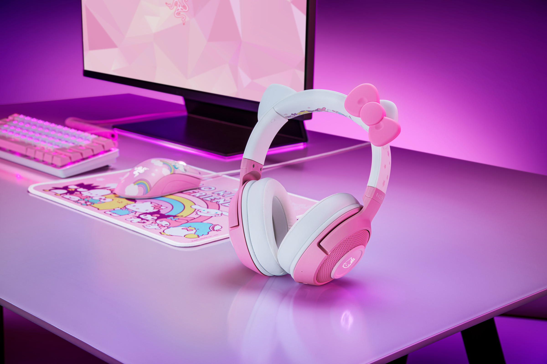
Which is closest to the camera between the monitor base @ (212,130) and the pink computer mouse @ (157,179)? Answer: The pink computer mouse
Which is closest to the camera between the white headband @ (306,103) and the spot at (221,15)? Answer: The white headband @ (306,103)
Which is closest to the camera between the spot at (91,163) and the spot at (193,311)? Answer: The spot at (193,311)
Estimate depth: the white and pink gaming headset @ (325,219). In mm, please. A rough figure will do. Don't use digits. Answer: Seven hundred ninety-six millimetres
I'm wondering how far the monitor base @ (212,130) is from the white and pink gaming headset @ (325,219). In mm, please. A rough figure will do. Don't use digits. Answer: Six hundred eighty-three millimetres
Please verify whether the lens is less than 2000 millimetres from the spot at (221,303). True or false? Answer: True
What distance separates the pink computer mouse @ (157,179) from the white headband @ (306,103)? In mm, please. A rough figure will do. Don't use digits. Answer: Two hundred eighty-five millimetres
